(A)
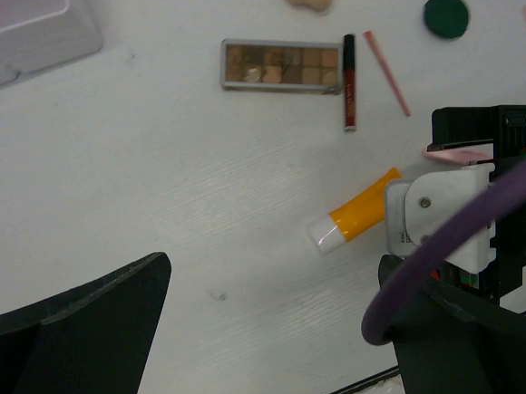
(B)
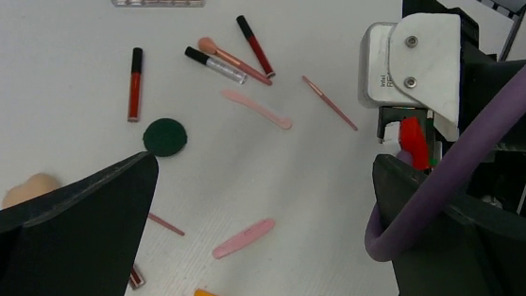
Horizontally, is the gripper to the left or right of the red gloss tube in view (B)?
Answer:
Right
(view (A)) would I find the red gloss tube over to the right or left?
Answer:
Right
